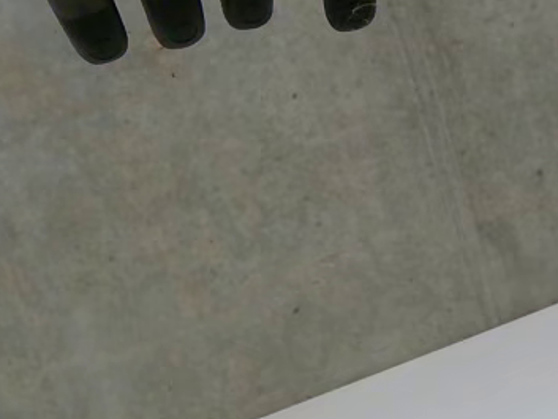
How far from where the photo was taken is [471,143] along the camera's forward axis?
66.6cm

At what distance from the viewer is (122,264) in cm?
66.9

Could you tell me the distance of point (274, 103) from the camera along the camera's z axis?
2.149ft

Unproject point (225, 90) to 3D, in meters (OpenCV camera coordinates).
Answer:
(-0.053, -0.121, 0.652)

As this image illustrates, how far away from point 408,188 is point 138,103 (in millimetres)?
294

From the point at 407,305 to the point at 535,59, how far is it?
1.016 ft

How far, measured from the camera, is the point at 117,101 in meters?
0.651

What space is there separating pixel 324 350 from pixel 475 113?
1.019ft

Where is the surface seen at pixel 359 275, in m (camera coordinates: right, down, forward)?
(0.090, 0.073, 0.678)

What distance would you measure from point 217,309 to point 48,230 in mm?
188

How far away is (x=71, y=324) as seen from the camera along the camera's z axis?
0.675m

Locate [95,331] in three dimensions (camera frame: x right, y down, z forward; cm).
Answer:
(-18.9, 12.8, 67.6)

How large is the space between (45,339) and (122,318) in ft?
0.263

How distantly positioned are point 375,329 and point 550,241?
0.227 metres

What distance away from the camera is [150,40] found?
645 millimetres

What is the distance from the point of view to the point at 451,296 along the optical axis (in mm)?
685

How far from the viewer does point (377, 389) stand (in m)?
0.653

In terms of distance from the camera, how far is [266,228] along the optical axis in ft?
2.195
